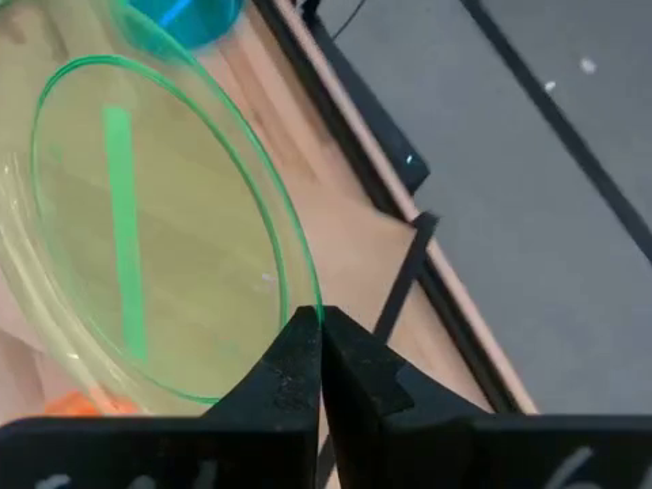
In the depth comparison of the spot at <467, 102> and the spot at <480, 334>, the closer one is the spot at <480, 334>.
Checking the spot at <466, 299> against the spot at <621, 116>, the one with less depth is the spot at <466, 299>.
Measured in 3D, the distance from the spot at <466, 299> to the spot at <462, 33> is 1.68 m.
A straight line from the spot at <294, 107> to the spot at <472, 174> would be 1.29 m long.
The actual distance between the spot at <467, 102> and the spot at <621, 116> is close to 0.62 m.
Of the spot at <294, 107> and the spot at <472, 174>, the shallower in depth is the spot at <294, 107>.
Looking through the camera, the spot at <462, 33> is about 1.83 m away.
